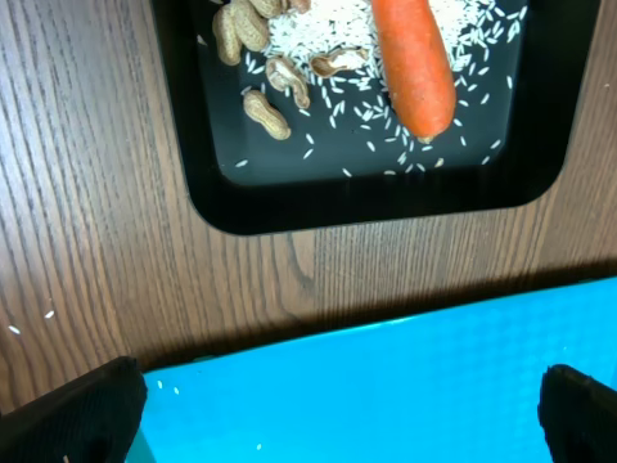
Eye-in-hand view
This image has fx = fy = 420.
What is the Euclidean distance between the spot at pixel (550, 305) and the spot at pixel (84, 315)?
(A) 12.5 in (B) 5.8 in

(A)

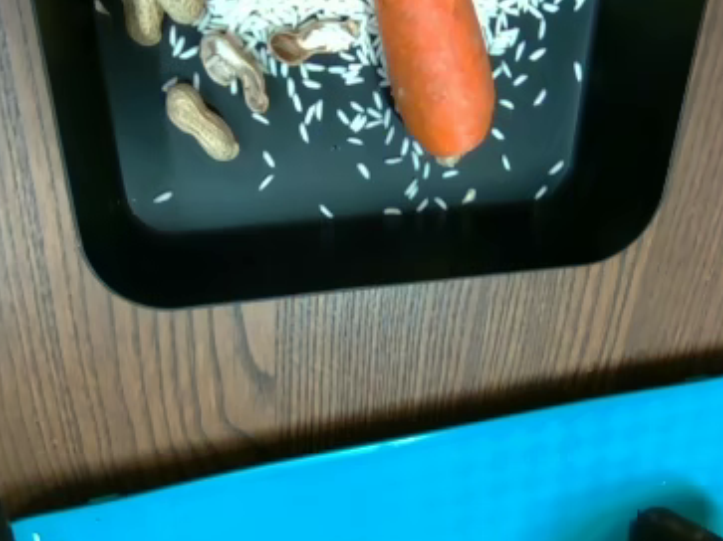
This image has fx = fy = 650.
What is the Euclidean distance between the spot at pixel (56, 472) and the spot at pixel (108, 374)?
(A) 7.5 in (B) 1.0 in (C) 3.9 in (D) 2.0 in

(D)

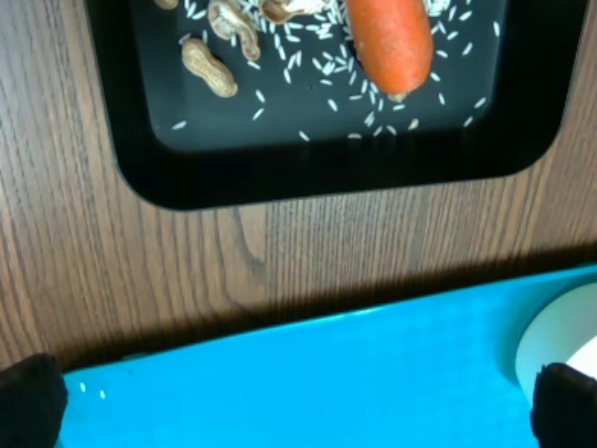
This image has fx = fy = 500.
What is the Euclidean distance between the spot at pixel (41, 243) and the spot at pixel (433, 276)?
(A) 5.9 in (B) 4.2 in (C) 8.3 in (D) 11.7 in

(C)

